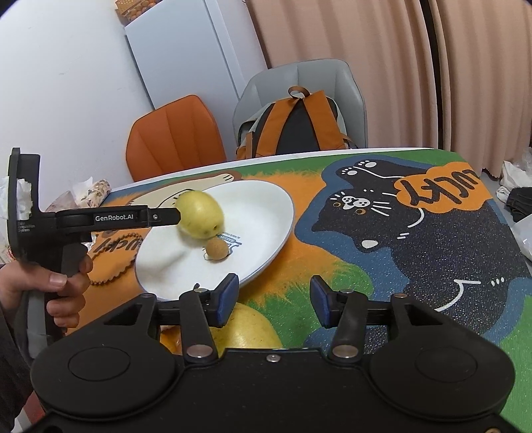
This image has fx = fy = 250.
quick check: the mat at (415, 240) or the small round brown fruit closer to cam? Tell me briefly. Looks like the mat.
How wide should I open the fingers to get around the small round brown fruit? Tell me briefly. Close to 2.7 cm.
Determine the distance from the small round brown fruit at (216, 248) to the mat. Tell me briefly. approx 22.0 cm
